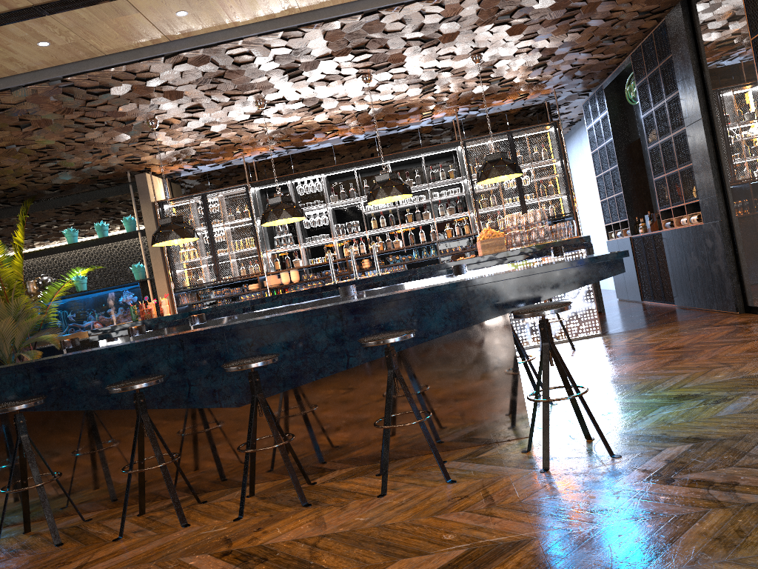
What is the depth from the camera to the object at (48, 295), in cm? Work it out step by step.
Edge pixels: (30, 296), (62, 296)
Real size parallel to the image plane ≈ 53.6 cm
Apparent size = 62 - 30 = 32 px
Focal length ≈ 660 px
Depth = focal length × real size / apparent size = 660 × 53.6 / 32 = 1105.5 cm
